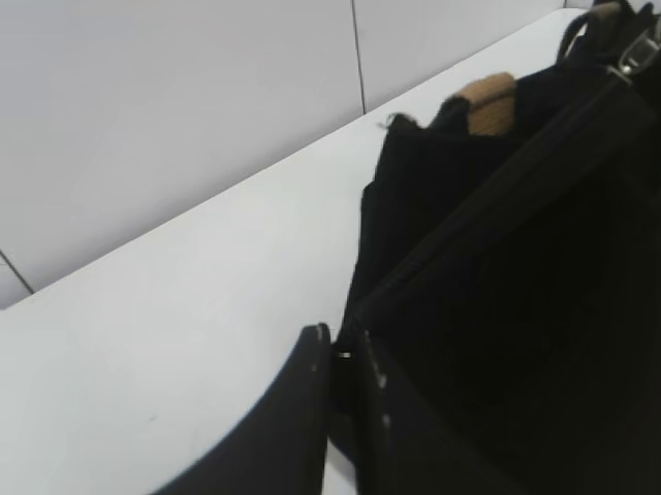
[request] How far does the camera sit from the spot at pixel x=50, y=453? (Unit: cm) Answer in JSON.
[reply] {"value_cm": 31.5}
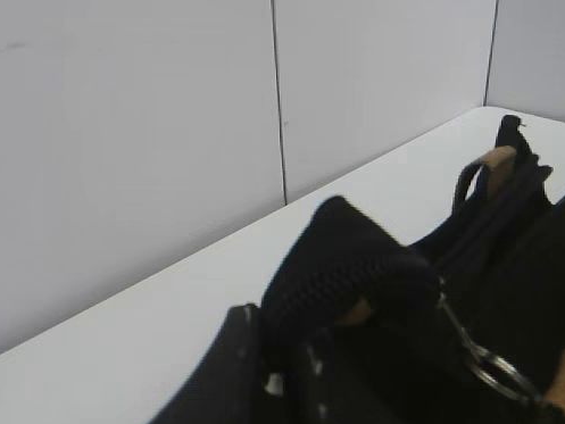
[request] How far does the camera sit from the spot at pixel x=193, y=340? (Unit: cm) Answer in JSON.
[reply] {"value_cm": 45.3}
